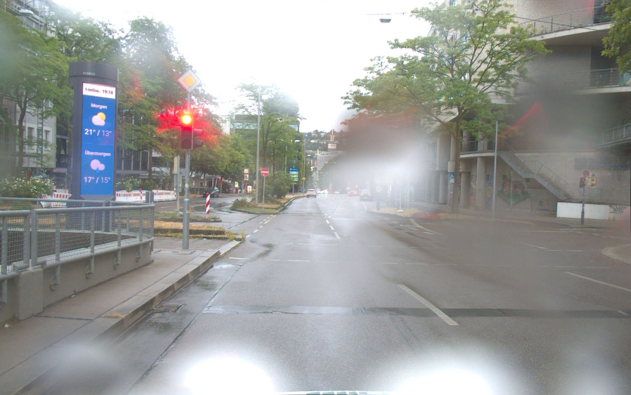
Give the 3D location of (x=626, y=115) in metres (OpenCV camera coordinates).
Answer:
(23.17, -5.68, 40.17)

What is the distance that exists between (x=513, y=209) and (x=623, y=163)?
9093 mm

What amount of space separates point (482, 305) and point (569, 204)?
33681mm

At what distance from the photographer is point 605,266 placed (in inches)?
489

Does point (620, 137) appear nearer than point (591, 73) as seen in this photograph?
Yes

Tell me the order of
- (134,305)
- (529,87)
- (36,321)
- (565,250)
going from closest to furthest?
(36,321) → (134,305) → (565,250) → (529,87)

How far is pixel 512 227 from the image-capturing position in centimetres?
2848

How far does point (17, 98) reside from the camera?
1443 inches

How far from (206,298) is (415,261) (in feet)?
20.8

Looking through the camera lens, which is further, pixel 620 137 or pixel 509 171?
pixel 509 171

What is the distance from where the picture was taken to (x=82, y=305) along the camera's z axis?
6.49 metres

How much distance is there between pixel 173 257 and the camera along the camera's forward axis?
11.0m

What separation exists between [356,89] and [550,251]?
30.6 meters

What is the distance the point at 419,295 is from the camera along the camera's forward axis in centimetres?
838

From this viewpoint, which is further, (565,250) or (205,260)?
(565,250)

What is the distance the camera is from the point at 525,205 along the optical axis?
43.1 meters

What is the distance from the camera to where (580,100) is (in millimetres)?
41508

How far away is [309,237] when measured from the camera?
18973 mm

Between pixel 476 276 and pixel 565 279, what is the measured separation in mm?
1662

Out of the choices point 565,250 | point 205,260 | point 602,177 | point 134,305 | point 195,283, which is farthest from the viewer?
point 602,177

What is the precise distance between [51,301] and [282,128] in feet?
143

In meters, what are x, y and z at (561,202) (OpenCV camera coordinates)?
(17.22, 0.54, 37.96)

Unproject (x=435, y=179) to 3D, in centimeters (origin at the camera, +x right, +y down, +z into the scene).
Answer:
(1599, -190, 7373)
